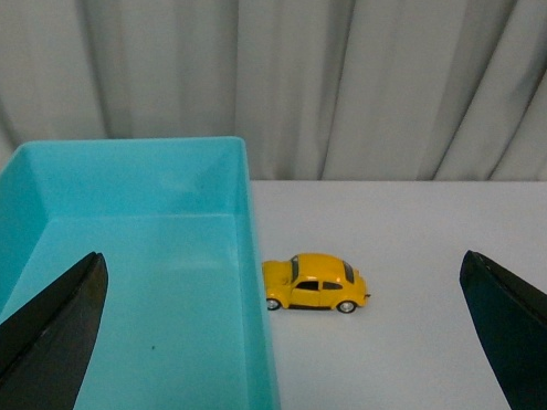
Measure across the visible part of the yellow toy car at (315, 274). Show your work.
Actual span ≈ 4.8 cm
Opposite edges: (314, 307), (317, 253)
Span in the image = √((317 − 314)² + (307 − 253)²) = 54 px
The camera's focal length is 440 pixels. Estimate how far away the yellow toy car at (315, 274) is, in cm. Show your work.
Distance from the camera = focal length × actual span / span in the image = 440 × 4.8 / 54 = 39.1 cm
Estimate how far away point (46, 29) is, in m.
0.465
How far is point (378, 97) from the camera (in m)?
0.511
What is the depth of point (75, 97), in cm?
50.9
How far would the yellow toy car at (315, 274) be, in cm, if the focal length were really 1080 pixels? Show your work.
Distance from the camera = focal length × actual span / span in the image = 1080 × 4.8 / 54 = 96.0 cm
